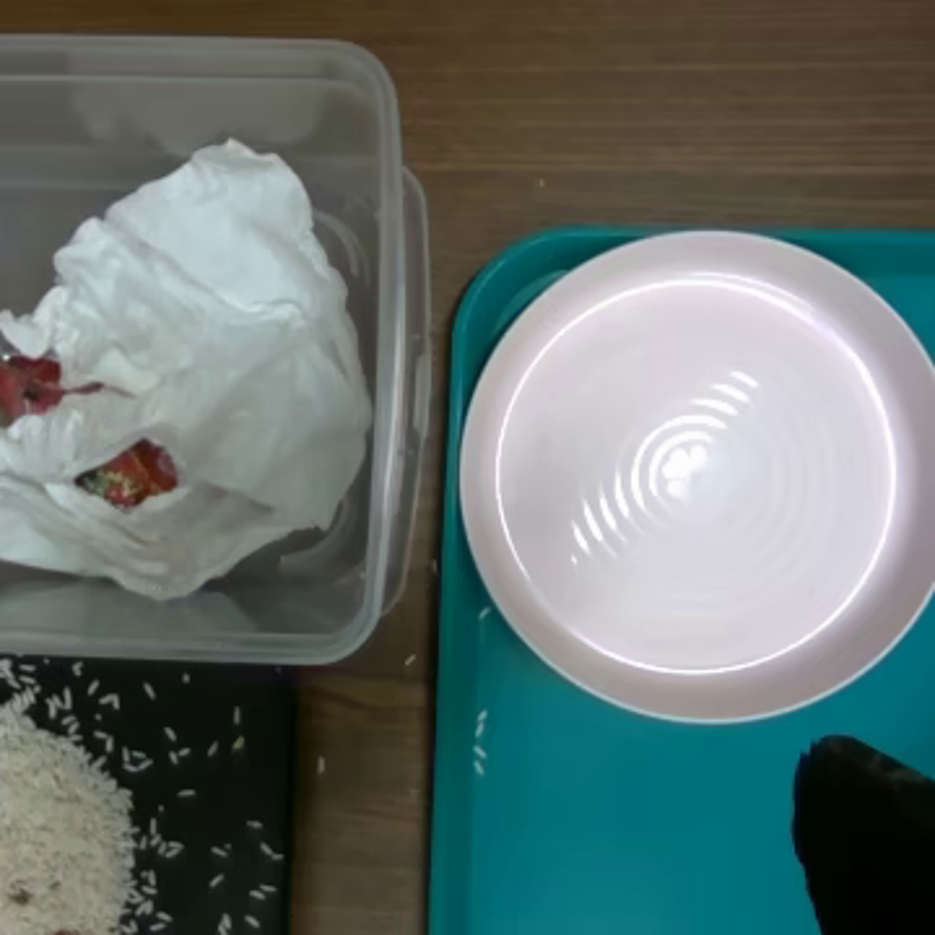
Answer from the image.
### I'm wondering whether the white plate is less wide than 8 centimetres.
No.

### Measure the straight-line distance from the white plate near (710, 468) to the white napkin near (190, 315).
21.1 centimetres.

